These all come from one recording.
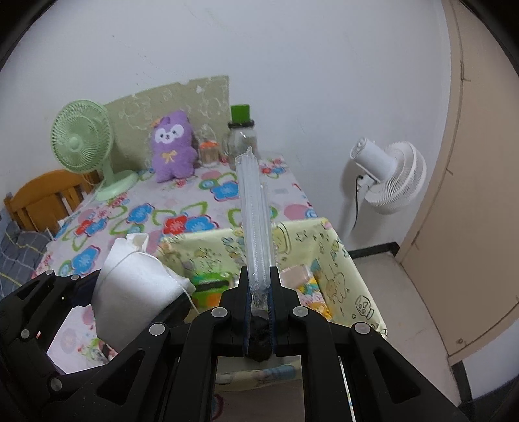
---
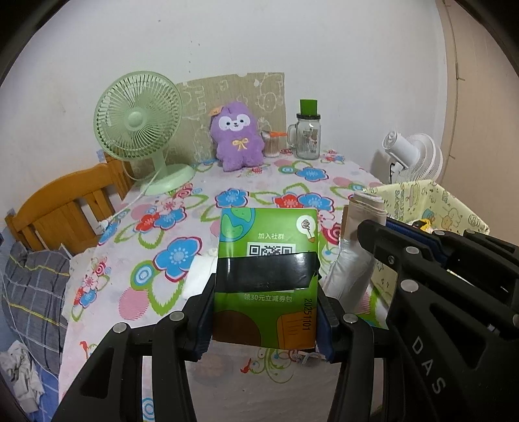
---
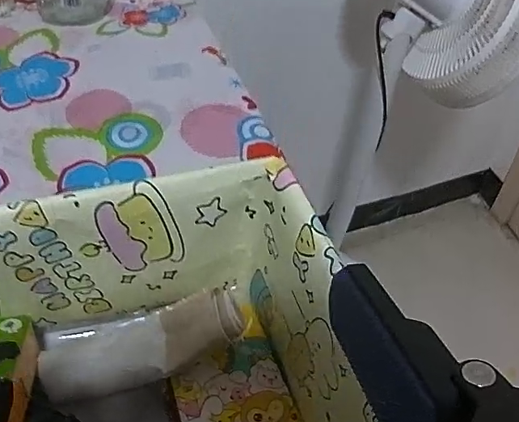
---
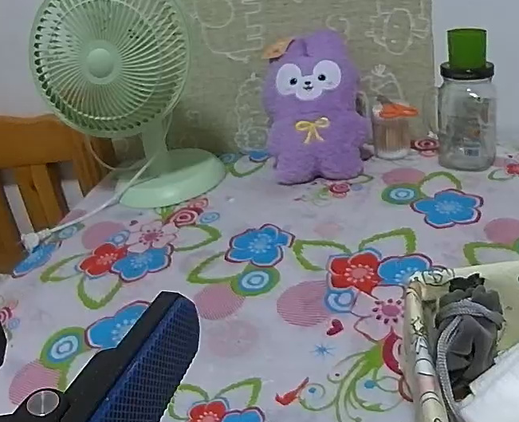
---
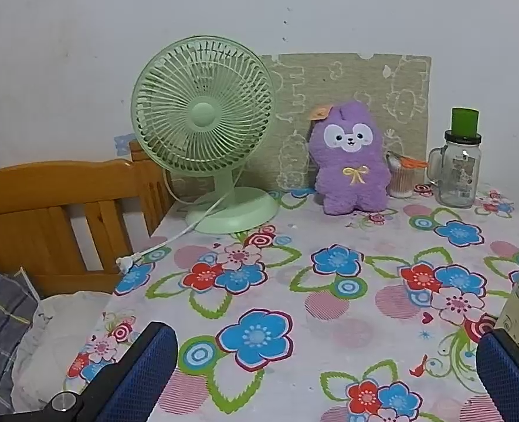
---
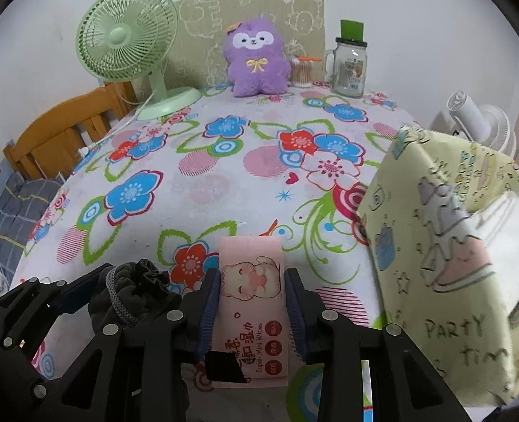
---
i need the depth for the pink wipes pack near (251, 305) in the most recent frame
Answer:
about 4.3 in
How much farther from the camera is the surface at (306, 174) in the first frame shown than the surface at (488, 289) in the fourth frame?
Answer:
18.7 in
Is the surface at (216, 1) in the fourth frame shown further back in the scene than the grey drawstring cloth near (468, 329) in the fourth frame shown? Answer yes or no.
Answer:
yes
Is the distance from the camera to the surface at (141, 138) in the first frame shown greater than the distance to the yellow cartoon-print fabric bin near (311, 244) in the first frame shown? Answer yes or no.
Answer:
yes
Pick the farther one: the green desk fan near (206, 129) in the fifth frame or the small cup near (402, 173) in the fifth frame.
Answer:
the small cup
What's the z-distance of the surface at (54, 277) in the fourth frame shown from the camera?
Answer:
about 21.6 in
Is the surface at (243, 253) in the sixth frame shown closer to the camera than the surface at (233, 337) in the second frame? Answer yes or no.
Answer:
no
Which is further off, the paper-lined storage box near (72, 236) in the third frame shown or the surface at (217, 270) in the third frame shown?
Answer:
the surface at (217, 270) in the third frame shown
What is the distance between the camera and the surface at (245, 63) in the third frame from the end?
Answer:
about 29.7 in
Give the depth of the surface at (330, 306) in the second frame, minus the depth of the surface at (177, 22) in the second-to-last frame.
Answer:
-22.4 in
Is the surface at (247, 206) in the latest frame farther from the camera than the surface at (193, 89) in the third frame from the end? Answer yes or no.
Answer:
no
